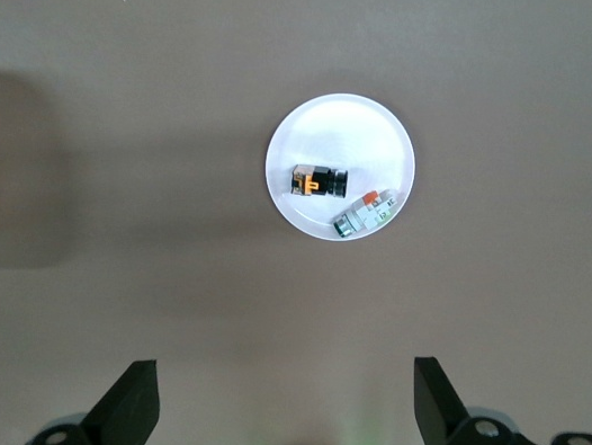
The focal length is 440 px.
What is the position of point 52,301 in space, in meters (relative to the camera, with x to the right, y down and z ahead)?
(-0.342, 0.110, 0.627)

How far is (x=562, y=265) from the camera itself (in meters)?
0.579

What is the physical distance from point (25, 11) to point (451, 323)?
671mm

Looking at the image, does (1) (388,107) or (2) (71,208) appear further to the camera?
(2) (71,208)

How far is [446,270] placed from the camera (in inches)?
23.17

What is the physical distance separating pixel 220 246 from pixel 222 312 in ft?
0.328

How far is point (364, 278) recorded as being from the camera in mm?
597

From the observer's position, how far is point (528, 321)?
608mm

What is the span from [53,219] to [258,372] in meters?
0.354

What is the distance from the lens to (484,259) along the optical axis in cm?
58.1

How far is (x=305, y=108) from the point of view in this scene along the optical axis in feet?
1.703

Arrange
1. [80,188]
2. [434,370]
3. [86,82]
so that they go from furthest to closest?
[80,188], [86,82], [434,370]

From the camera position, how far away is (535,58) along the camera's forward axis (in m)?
0.497

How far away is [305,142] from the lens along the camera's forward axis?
540 mm

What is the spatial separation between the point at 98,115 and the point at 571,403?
785mm

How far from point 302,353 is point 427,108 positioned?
0.380 meters

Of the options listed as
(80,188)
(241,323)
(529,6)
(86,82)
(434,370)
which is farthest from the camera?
(241,323)

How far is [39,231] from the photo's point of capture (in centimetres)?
59.4

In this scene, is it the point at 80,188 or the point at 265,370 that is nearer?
the point at 80,188

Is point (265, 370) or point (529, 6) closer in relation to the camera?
point (529, 6)

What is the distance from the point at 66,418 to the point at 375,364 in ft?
1.578

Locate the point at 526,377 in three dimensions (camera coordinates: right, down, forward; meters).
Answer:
(0.343, 0.231, 0.637)

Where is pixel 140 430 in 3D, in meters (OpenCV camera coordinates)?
(-0.048, 0.065, 0.139)
